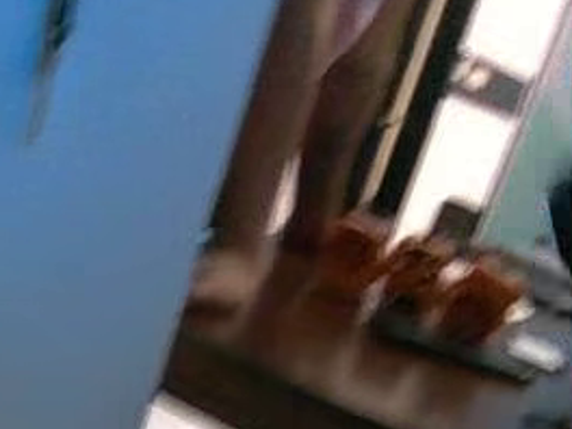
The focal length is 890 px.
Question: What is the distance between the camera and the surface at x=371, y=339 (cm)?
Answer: 80.8 centimetres.

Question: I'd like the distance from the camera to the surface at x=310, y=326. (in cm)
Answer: The camera is 78.7 centimetres from the surface at x=310, y=326.

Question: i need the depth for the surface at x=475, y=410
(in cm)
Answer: Roughly 73.6 centimetres.

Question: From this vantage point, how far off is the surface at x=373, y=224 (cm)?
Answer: 91.4 centimetres from the camera.

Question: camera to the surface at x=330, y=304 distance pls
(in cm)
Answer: It's 85.3 centimetres away.

